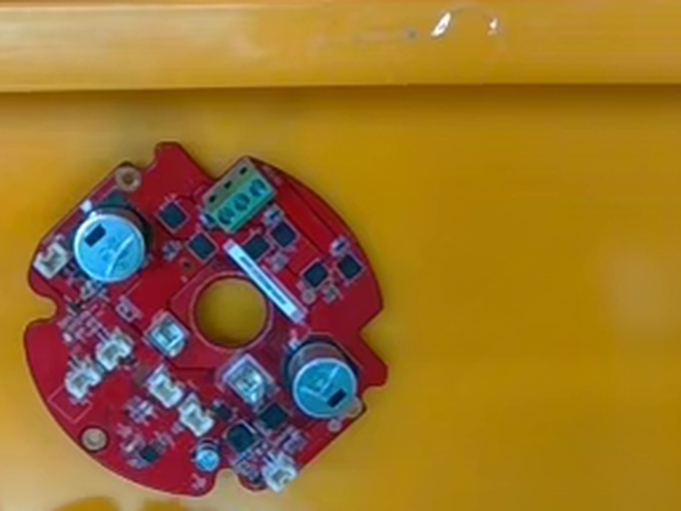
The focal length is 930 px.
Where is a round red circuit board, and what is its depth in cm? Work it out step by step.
Pixel: (140, 375)
Edge pixels: (80, 202), (325, 447)
Size in the image = sqrt((325 - 80)^2 + (447 - 202)^2) = 346 px
True size ≈ 9.2 cm
Distance = focal length * true size / size in the image = 930 * 9.2 / 346 = 24.7 cm
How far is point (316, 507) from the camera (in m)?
0.276
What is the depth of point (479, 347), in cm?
25.7
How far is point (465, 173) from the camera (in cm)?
23.6
